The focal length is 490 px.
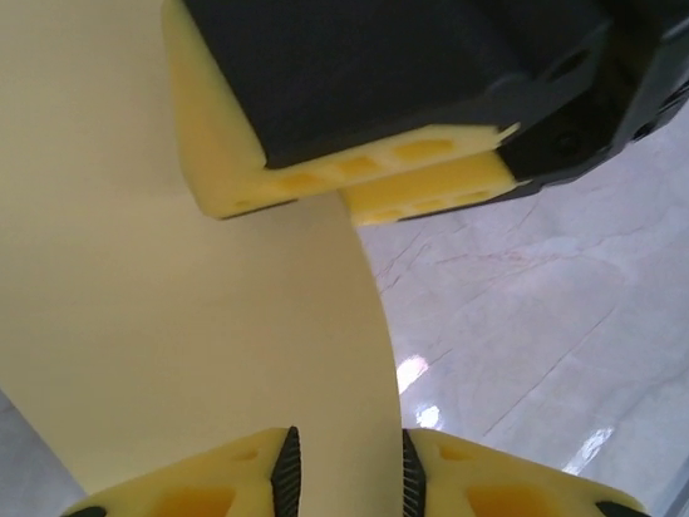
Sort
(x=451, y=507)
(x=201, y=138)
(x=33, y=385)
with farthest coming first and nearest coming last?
(x=33, y=385), (x=201, y=138), (x=451, y=507)

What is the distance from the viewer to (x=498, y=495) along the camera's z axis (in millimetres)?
70

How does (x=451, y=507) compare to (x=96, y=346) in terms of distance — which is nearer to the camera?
(x=451, y=507)

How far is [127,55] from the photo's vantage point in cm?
14.5

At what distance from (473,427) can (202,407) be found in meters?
0.107

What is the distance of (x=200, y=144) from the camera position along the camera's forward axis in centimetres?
8.8

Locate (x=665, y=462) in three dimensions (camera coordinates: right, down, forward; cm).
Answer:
(16.1, 10.2, 24.2)

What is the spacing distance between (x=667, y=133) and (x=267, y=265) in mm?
248

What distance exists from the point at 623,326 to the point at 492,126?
0.686 ft

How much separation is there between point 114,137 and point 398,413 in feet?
0.392

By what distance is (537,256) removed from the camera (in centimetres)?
21.8

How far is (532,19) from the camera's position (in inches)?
2.47

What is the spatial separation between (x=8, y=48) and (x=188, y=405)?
11.1 cm

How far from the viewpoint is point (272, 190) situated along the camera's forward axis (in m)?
0.087

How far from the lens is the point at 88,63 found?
0.141 metres

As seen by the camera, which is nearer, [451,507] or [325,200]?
[451,507]

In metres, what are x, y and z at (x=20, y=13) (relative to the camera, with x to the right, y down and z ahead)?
(-0.089, -0.068, 0.135)

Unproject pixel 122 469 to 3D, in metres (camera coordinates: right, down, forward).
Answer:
(-0.063, 0.060, 0.137)

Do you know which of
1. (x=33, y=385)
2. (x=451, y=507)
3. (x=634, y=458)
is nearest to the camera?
(x=451, y=507)

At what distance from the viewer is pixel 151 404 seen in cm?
14.1

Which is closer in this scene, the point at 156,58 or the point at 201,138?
the point at 201,138

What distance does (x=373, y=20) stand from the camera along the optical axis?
0.214 feet

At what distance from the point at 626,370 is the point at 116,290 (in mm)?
229
